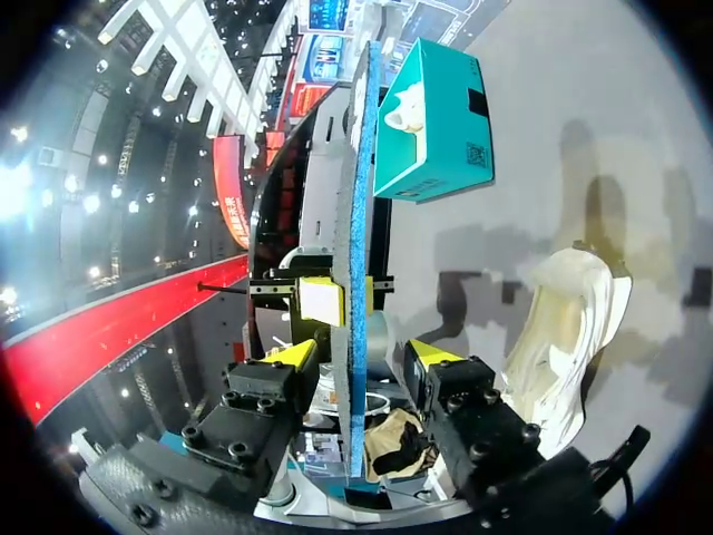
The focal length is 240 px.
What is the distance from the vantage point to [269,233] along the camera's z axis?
2506 millimetres

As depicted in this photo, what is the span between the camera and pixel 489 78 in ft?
1.026

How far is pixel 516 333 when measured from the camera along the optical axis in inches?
11.31

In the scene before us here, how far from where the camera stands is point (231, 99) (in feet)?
15.653

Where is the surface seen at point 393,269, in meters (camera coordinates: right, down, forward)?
(0.124, 0.047, 0.908)

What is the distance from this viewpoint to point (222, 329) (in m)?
5.367

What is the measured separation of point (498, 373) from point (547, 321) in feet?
0.649

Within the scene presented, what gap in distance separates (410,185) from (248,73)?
7676 millimetres

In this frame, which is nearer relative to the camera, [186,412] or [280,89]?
[186,412]

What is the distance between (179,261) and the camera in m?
4.421

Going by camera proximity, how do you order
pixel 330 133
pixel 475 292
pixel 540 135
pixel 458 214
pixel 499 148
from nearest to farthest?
pixel 540 135 → pixel 499 148 → pixel 475 292 → pixel 458 214 → pixel 330 133

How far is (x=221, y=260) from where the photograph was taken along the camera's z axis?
5.542 metres

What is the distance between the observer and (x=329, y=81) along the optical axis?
207.93 inches

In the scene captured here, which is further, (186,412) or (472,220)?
(186,412)

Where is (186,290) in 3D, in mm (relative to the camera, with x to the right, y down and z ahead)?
(-4299, 820, 4616)

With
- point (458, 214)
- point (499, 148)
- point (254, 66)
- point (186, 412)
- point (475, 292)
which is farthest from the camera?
point (254, 66)

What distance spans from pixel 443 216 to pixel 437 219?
0.036m

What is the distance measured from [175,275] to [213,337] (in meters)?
2.061

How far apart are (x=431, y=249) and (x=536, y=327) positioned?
0.436 m

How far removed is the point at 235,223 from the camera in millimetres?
5364

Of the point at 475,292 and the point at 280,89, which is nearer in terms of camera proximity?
the point at 475,292

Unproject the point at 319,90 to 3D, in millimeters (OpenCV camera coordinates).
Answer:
(-1183, -4631, 5349)

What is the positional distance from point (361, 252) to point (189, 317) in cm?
645.2
